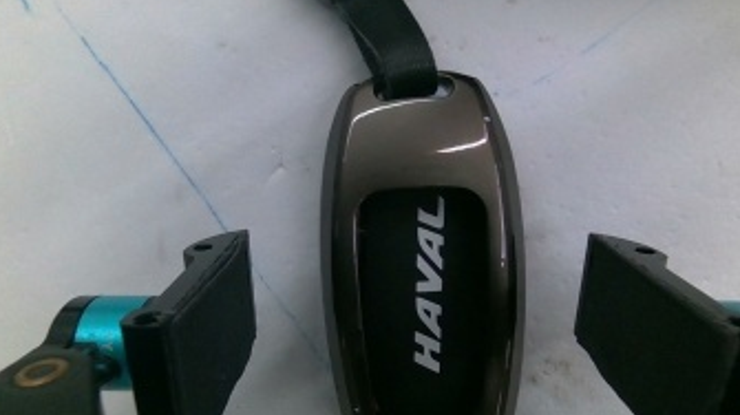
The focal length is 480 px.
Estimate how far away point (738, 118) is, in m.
0.11
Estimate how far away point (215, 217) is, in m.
0.12
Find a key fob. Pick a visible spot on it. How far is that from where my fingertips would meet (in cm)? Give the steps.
Where the fingertips would meet: pixel (410, 270), depth ≈ 11.4 cm
Key fob: pixel (423, 243), depth ≈ 9.8 cm
Forward = object depth - fingertip depth = 9.8 - 11.4 = -1.6 cm
Right of the fingertips ≈ 0.1 cm
Down from the fingertips ≈ -0.6 cm
Total distance = √(forward² + right² + down²) = √((-1.6)² + 0.1² + (-0.6)²) = 1.7 cm
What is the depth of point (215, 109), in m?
0.12
